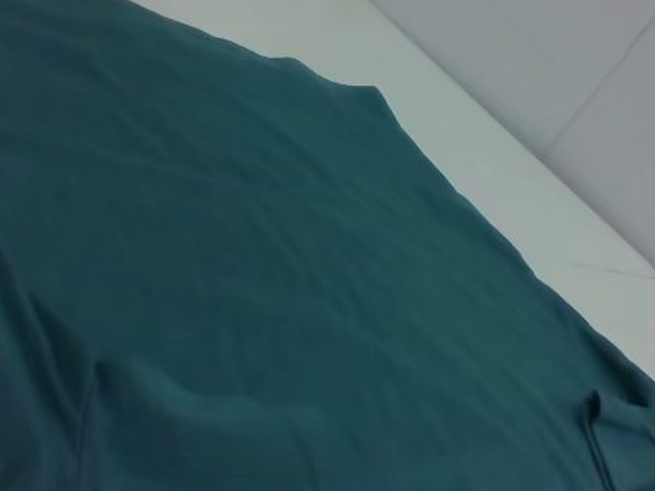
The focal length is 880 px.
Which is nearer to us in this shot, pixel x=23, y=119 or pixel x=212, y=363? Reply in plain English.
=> Of the two, pixel x=23, y=119 and pixel x=212, y=363, the one nearest the camera is pixel x=212, y=363.
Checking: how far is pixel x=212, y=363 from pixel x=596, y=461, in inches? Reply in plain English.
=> In the real scene, pixel x=212, y=363 and pixel x=596, y=461 are separated by 9.7 in, point to point.
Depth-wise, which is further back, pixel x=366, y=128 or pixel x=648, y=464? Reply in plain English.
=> Ranking pixel x=366, y=128 and pixel x=648, y=464 by depth, the farther comes out as pixel x=366, y=128.
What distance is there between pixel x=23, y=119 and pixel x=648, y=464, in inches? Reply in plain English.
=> The real-world distance between pixel x=23, y=119 and pixel x=648, y=464 is approximately 15.8 in.
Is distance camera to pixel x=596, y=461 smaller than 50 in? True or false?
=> True
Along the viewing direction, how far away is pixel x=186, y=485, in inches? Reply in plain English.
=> The z-distance from the camera to pixel x=186, y=485 is 12.1 in.
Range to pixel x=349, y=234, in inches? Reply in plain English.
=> Pixel x=349, y=234 sits 22.4 in from the camera.
